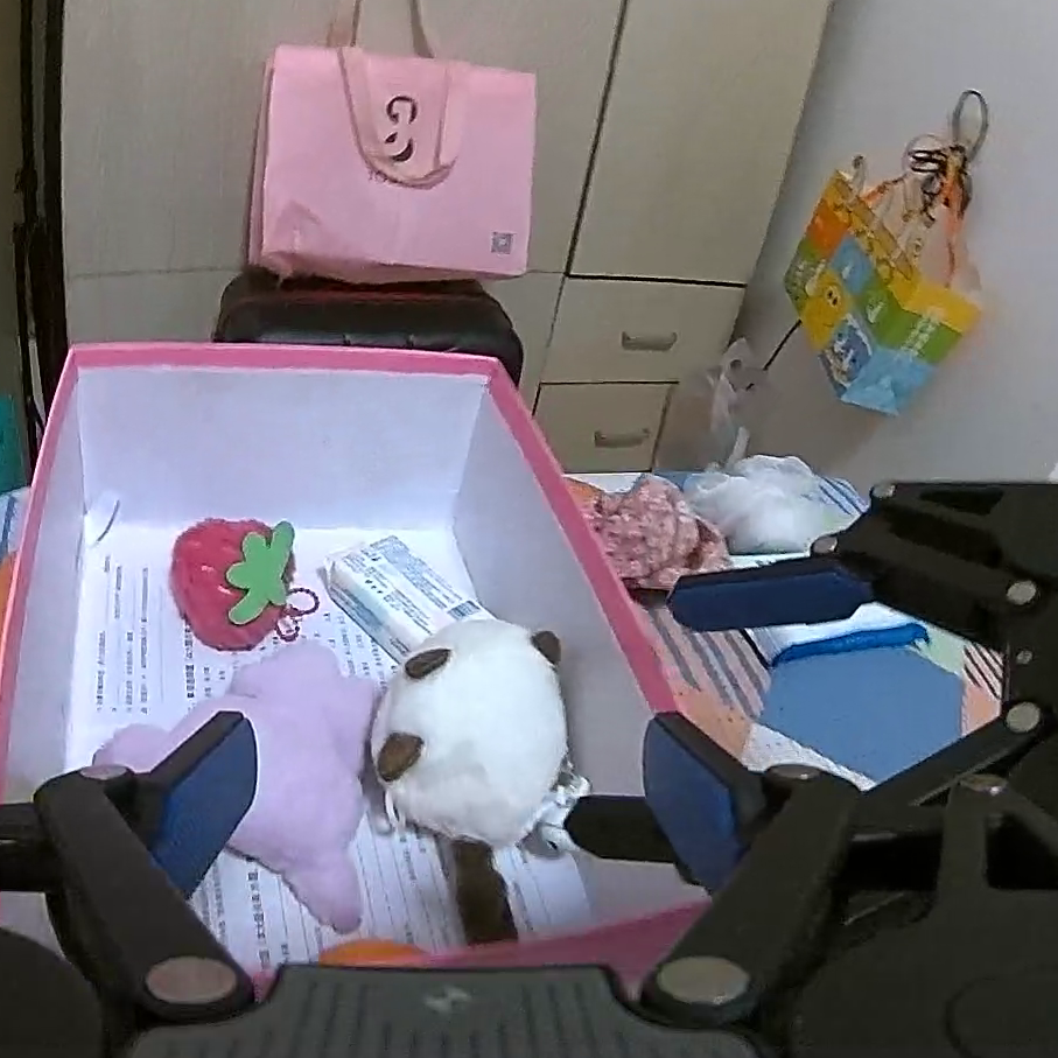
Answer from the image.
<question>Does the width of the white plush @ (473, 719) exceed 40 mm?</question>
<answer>Yes.</answer>
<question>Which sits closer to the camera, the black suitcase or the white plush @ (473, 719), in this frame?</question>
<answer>Going with the white plush.</answer>
